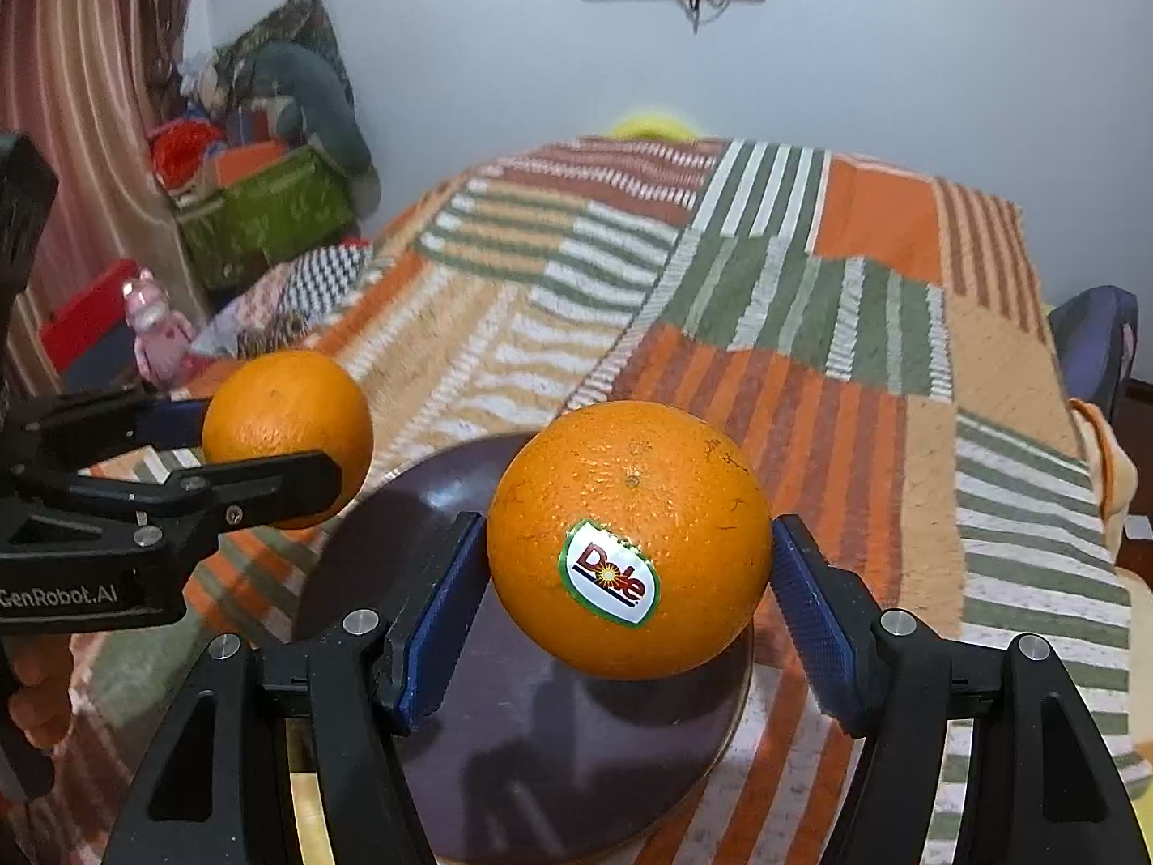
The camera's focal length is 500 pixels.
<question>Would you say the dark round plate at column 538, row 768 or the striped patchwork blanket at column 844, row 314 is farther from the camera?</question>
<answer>The striped patchwork blanket.</answer>
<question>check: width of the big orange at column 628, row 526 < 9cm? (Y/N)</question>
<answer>Y.</answer>
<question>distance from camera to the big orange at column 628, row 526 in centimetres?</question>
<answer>9.1cm.</answer>
